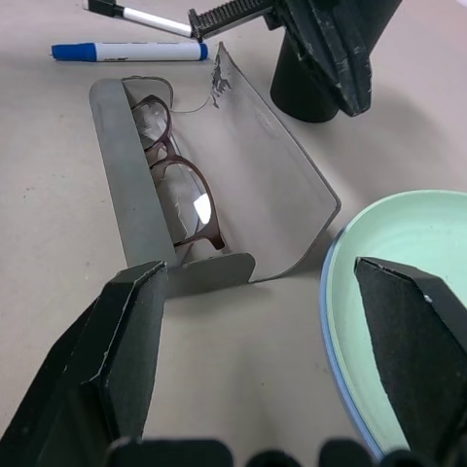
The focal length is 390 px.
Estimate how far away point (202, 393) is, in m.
0.155
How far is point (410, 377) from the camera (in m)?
0.077
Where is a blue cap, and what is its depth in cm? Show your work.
Location: (64, 53)
Edges: (52, 52), (95, 52)
Span in pixels = 95 − 52 = 43 px
Physical span ≈ 3.2 cm
Distance from the camera = focal length × physical span / span in pixels = 390 × 3.2 / 43 = 29.0 cm
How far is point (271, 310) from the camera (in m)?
0.185
